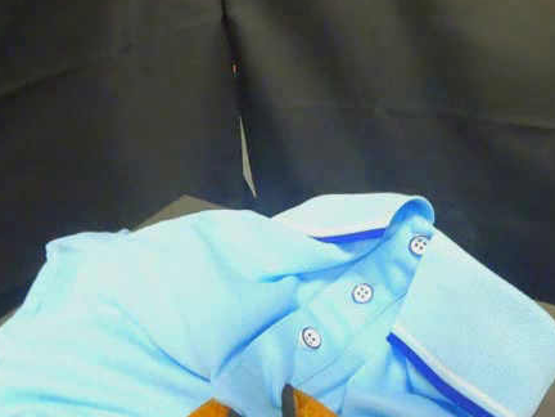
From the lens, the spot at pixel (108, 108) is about 61 cm away.
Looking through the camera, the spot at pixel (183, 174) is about 73 cm away.
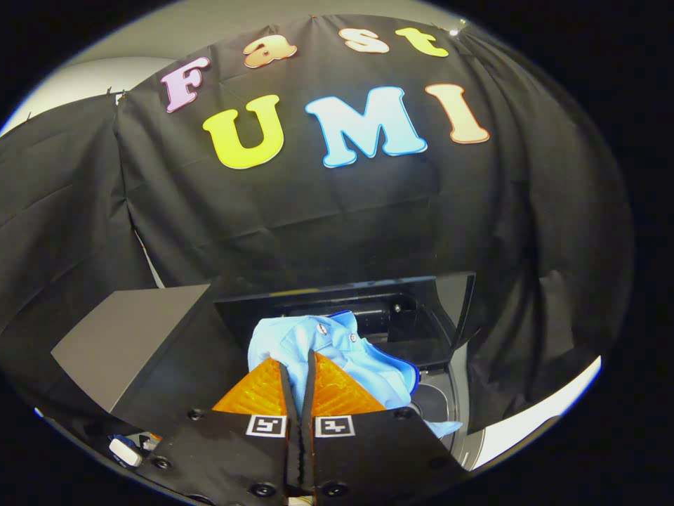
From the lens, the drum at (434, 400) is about 29 cm away.
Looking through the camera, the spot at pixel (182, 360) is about 23 cm away.
